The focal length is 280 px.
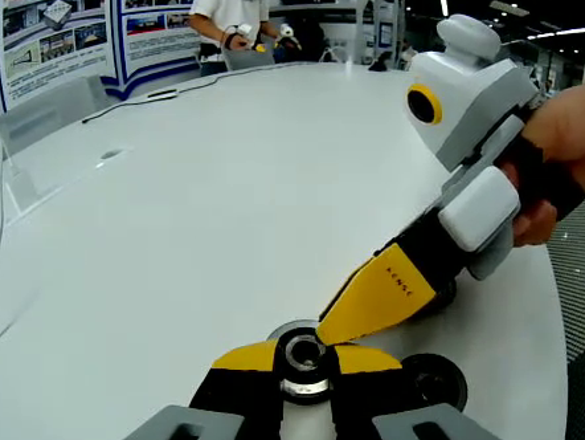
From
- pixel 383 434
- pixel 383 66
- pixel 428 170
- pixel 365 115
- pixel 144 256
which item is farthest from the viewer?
pixel 383 66

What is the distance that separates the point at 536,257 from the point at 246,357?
253 mm

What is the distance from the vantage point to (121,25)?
4.846 feet

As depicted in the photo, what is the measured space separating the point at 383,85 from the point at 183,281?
0.90 m

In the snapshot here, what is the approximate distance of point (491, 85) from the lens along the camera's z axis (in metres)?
0.10

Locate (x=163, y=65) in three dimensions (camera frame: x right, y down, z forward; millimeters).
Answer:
(-1153, -1344, 2011)

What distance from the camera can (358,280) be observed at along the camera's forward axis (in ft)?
0.39

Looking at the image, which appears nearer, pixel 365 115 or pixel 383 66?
pixel 365 115

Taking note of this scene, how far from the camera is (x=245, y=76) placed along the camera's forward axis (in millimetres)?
1043

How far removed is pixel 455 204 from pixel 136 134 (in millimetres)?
545

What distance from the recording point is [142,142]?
0.42 metres

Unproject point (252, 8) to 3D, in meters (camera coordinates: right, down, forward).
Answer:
(-0.245, -1.200, 1.258)

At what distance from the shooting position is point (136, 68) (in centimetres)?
180.5

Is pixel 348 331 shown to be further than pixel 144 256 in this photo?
No

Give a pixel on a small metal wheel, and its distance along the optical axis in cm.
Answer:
(305,355), 12.4 cm

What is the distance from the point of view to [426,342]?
0.14m

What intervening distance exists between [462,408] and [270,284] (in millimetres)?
137

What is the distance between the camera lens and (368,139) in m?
0.39
